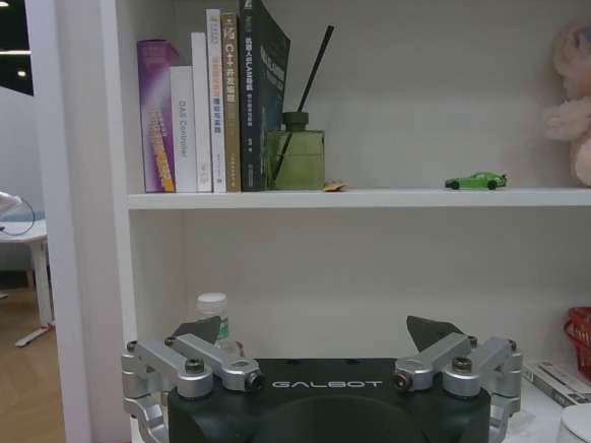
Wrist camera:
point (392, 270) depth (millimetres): 751
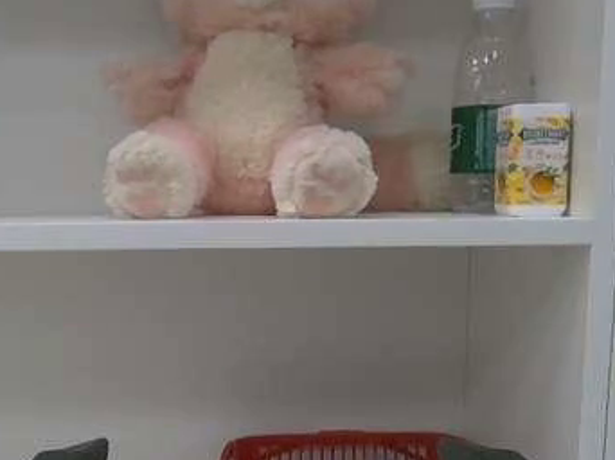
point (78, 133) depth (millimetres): 683
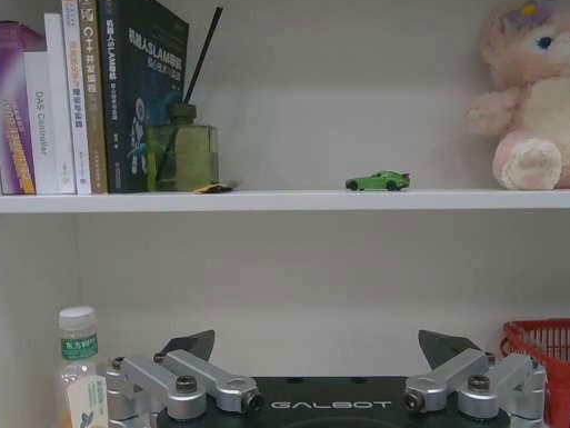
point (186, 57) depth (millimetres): 704
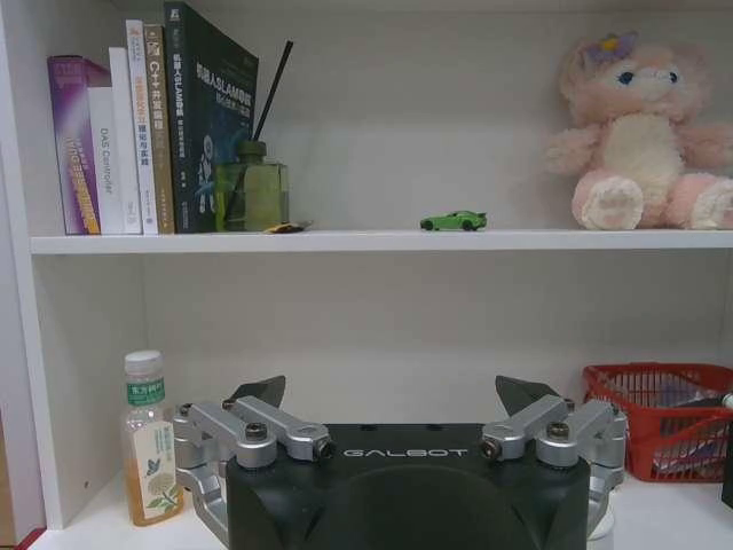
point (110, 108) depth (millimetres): 515
